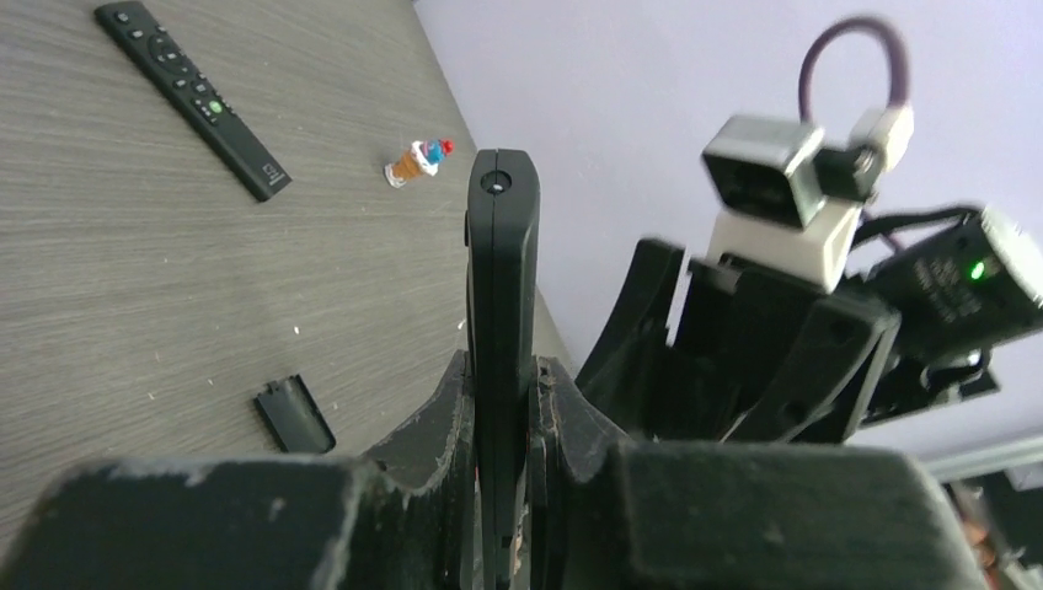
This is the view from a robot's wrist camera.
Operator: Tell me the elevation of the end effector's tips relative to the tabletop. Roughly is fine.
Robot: The drop is 23 centimetres.
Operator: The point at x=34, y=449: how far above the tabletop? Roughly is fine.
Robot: It's 0 centimetres up.
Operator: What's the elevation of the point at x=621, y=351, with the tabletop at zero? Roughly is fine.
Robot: It's 23 centimetres up.
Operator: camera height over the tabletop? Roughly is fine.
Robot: The camera is at 29 centimetres.
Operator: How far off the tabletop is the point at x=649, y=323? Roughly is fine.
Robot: Its height is 25 centimetres.
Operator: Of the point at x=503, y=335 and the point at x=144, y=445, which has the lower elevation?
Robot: The point at x=144, y=445 is lower.
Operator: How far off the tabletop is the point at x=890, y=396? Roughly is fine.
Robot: Its height is 34 centimetres.
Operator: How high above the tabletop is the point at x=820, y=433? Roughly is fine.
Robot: Its height is 29 centimetres.
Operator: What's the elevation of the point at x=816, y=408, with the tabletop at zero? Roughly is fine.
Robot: Its height is 30 centimetres.
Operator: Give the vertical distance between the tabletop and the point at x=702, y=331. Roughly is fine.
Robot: Its height is 26 centimetres.
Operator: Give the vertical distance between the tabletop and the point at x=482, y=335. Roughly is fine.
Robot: Its height is 24 centimetres.
